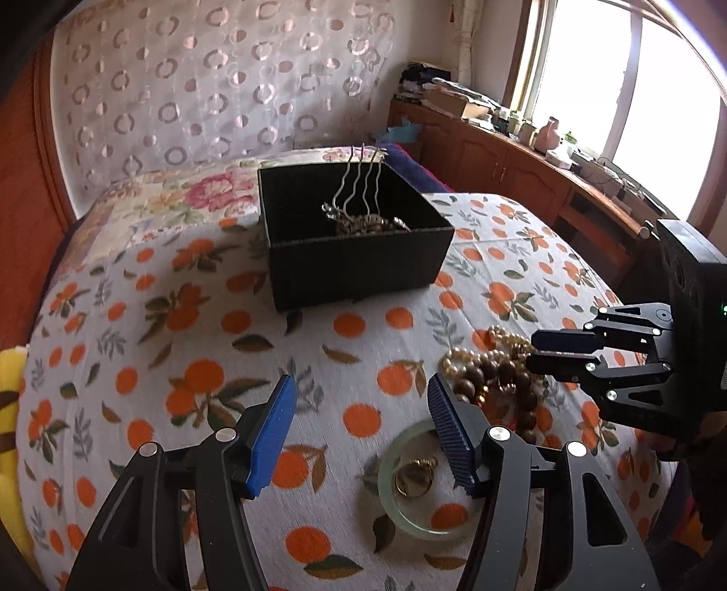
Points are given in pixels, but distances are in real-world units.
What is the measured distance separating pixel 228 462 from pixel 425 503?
10.6 cm

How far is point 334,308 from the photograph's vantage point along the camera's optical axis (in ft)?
0.646

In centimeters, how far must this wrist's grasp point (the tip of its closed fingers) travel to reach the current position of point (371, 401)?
3.0

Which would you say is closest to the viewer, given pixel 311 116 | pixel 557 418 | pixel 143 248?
pixel 557 418

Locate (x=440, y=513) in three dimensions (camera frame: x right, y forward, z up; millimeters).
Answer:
(40, 113, -107)

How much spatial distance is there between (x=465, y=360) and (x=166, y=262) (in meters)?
0.262

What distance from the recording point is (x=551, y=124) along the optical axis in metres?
0.987

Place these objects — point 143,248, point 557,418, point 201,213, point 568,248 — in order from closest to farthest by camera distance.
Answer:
1. point 557,418
2. point 143,248
3. point 568,248
4. point 201,213

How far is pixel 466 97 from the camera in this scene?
119.1cm

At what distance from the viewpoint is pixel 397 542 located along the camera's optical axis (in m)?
0.102

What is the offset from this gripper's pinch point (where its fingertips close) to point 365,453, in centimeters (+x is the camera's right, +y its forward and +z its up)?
(0.1, 0.3, -4.1)

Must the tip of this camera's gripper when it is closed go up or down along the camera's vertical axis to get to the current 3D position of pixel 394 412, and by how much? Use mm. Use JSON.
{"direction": "down", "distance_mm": 24}

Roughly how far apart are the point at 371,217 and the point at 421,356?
13.5cm

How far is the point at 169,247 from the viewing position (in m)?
0.219

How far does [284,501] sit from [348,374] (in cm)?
8.3

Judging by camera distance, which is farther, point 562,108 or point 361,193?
point 562,108

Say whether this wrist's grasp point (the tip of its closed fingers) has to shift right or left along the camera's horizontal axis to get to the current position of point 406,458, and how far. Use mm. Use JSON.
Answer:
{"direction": "right", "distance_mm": 24}

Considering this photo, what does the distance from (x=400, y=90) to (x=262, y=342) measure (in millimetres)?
2286

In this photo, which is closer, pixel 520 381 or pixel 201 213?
pixel 520 381

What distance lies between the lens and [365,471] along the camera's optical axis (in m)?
0.127

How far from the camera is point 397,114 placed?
1727 mm

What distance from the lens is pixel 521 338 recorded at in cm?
19.8

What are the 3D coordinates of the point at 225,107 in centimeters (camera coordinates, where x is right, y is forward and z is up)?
(-88.1, 127.6, 129.0)

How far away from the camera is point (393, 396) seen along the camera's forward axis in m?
0.158

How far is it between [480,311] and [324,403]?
143 millimetres

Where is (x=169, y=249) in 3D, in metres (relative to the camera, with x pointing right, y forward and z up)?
(-0.185, 0.217, 0.057)

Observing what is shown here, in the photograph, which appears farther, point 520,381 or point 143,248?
point 143,248
